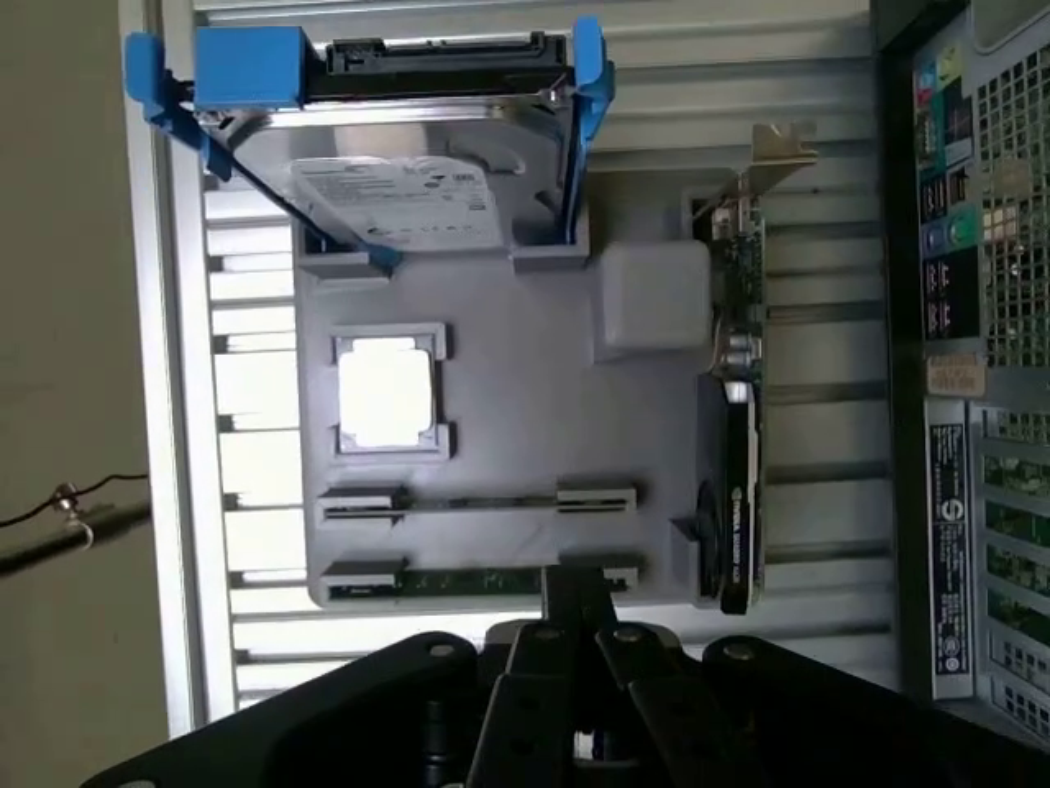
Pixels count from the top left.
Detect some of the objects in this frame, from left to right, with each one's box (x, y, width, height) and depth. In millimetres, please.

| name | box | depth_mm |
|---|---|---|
| blue drive bracket | [125, 28, 277, 245] | 155 |
| hard drive | [128, 20, 486, 248] | 183 |
| blue drive bracket | [566, 16, 49, 227] | 149 |

